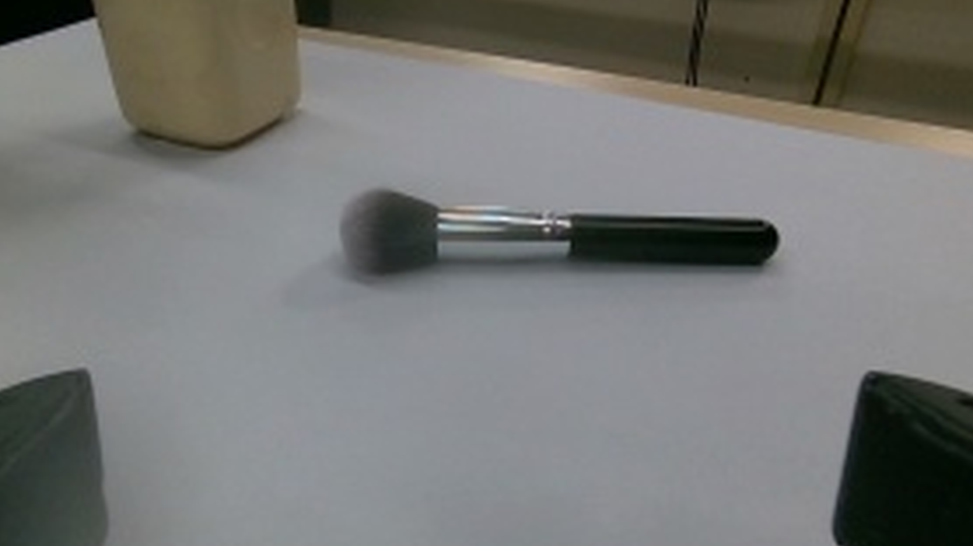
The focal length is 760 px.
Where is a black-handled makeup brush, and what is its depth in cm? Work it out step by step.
Position in the image: (397, 225)
Edge pixels: (341, 231), (775, 231)
Size in pixels = 775 - 341 = 434 px
Actual size: about 16.2 cm
Distance from the camera = focal length * actual size / size in pixels = 760 * 16.2 / 434 = 28.4 cm
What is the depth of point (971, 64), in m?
1.22
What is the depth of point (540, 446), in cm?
21.6
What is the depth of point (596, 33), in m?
1.47
